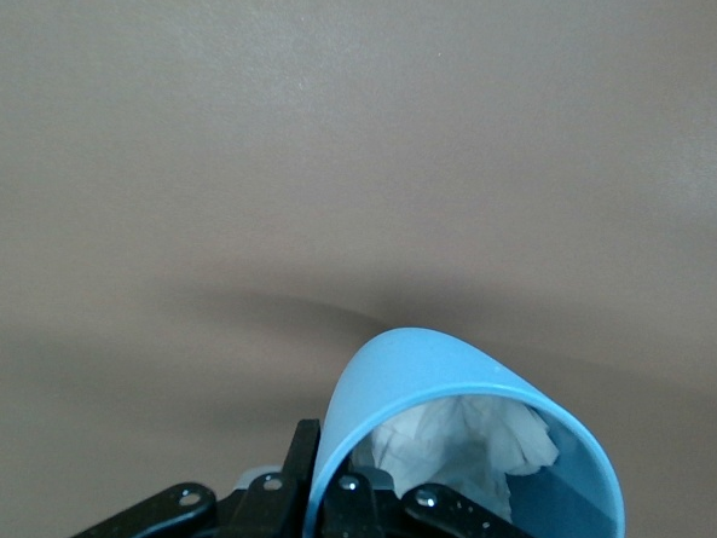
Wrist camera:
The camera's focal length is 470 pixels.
From the camera, how far is the point at (449, 503), in mm?
107 millimetres

How far back from the lens is the point at (323, 256), in mm?
229 millimetres

Tell me the distance from the viewpoint to the point at (192, 392). Measure in mm.
241 millimetres

From the viewpoint of this shot, is the point at (605, 533) under 300 millimetres away? Reply YES or NO.
YES

